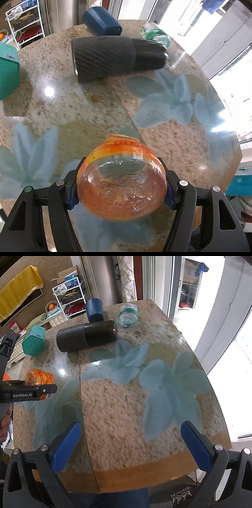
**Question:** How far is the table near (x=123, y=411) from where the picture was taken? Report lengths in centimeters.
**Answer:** 25.1cm

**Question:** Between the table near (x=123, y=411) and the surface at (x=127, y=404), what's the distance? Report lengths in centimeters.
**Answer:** 1.7cm

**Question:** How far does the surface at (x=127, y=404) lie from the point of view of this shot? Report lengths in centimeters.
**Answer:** 25.6cm

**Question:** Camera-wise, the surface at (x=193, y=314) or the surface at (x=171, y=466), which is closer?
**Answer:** the surface at (x=171, y=466)

